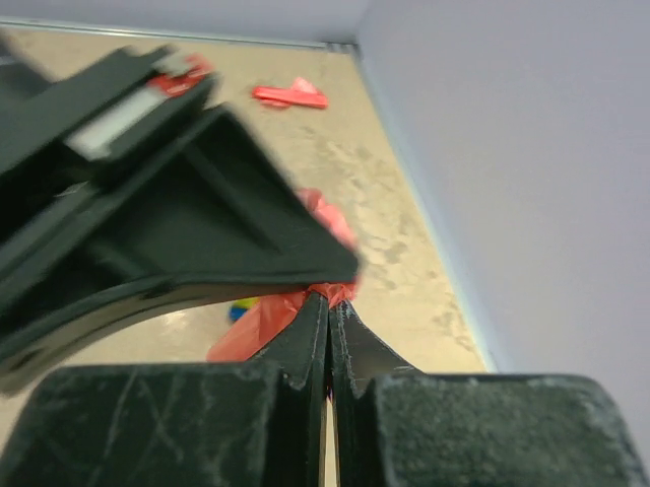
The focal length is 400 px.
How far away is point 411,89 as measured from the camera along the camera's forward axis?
0.685 metres

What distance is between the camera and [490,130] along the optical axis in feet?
1.853

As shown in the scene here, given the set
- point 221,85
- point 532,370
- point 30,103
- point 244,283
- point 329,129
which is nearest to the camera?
point 30,103

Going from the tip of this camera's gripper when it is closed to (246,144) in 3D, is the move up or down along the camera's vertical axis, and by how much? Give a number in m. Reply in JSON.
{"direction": "up", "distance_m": 0.055}

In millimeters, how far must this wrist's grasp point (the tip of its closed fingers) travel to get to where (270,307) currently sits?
27

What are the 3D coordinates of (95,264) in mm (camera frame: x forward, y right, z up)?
(105, -63, -4)

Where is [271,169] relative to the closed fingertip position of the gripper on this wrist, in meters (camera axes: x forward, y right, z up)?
(-0.005, -0.021, 0.047)

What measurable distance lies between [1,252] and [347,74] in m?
0.725

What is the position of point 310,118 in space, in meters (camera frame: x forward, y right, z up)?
(0.650, -0.037, 0.214)

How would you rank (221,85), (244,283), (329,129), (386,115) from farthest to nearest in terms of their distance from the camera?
(386,115)
(329,129)
(221,85)
(244,283)

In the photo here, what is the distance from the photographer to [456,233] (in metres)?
0.649

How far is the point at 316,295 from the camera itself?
0.134 metres

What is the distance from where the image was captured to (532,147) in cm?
51.4

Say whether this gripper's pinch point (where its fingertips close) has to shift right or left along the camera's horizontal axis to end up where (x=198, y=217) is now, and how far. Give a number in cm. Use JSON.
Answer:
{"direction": "left", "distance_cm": 4.2}

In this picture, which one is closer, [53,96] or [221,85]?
[53,96]

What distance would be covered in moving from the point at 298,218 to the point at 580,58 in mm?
465

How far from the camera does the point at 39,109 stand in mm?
92

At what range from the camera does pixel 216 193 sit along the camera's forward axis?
0.130m

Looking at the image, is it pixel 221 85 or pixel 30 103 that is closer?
pixel 30 103

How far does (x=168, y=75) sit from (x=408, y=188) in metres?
0.589

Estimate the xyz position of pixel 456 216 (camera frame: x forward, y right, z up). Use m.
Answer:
(0.644, 0.199, 0.053)

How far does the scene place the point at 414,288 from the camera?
23.47 inches

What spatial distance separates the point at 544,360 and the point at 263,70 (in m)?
0.613

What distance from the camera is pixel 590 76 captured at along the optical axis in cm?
44.3

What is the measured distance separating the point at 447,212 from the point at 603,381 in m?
0.319

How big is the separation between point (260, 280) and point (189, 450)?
0.104 metres
